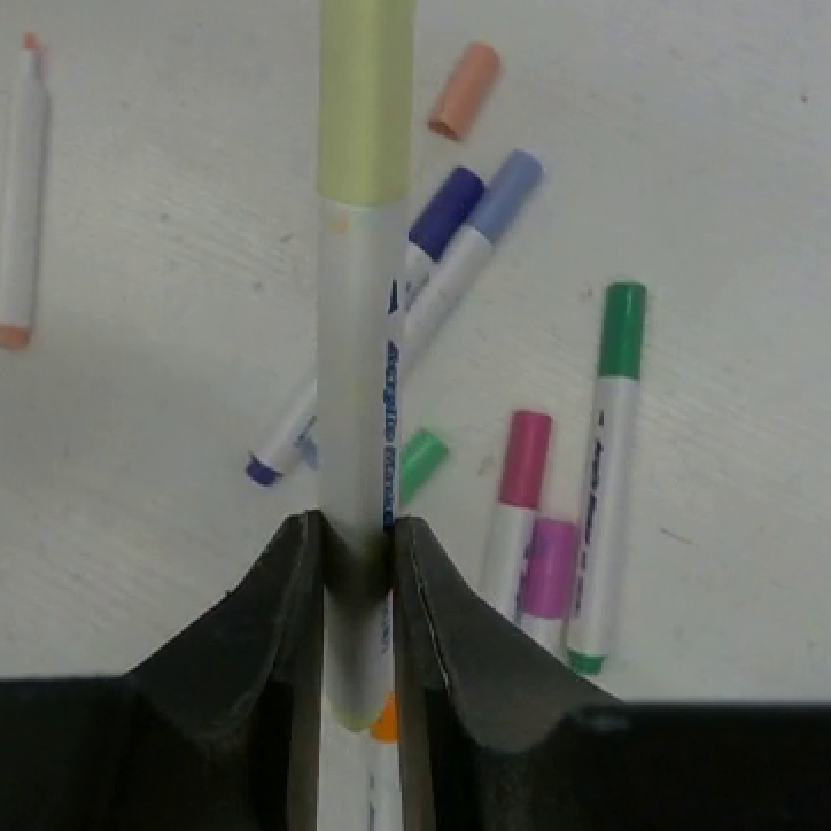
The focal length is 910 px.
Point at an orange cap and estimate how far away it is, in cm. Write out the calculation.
Position in the image: (476, 70)
Edges: (443, 134), (489, 46)
Apparent size = sqrt((489 - 443)**2 + (134 - 46)**2) = 99 px
Actual size ~ 3.3 cm
Distance = focal length * actual size / apparent size = 910 * 3.3 / 99 = 30.3 cm
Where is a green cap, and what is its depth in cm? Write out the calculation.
Position in the image: (625, 311)
Edges: (618, 374), (627, 283)
Apparent size = sqrt((627 - 618)**2 + (374 - 283)**2) = 91 px
Actual size ~ 2.9 cm
Distance = focal length * actual size / apparent size = 910 * 2.9 / 91 = 29.0 cm
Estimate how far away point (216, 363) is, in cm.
30.7
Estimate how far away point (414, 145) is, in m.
0.306
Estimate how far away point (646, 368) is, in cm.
29.0
